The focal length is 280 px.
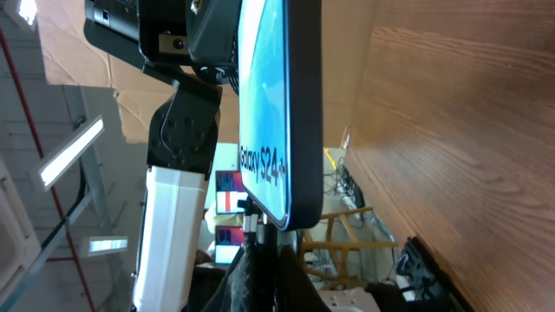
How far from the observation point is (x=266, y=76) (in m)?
0.071

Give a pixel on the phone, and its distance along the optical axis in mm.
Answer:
[279, 103], 60 mm

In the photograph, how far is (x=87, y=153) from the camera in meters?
3.086

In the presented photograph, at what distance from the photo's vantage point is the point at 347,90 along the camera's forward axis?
839 mm

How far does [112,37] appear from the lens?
0.224m

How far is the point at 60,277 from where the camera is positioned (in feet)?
10.016

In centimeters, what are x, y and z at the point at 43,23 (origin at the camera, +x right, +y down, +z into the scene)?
(-50.9, -28.8, 61.3)

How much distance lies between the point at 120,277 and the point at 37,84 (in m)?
2.545

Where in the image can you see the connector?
(259,227)

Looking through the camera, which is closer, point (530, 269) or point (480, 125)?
point (530, 269)

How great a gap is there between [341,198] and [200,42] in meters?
3.068

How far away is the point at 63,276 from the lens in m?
3.084

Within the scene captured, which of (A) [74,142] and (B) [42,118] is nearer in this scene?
(A) [74,142]

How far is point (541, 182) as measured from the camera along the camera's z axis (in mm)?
336

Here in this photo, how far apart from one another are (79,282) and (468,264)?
13.333ft

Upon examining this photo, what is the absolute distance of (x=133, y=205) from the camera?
372.7 cm

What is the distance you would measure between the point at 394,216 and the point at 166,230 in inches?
20.97

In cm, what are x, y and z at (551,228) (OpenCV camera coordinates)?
(32.2, 8.6, 32.6)

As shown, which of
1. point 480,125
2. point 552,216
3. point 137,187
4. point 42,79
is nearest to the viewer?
point 552,216
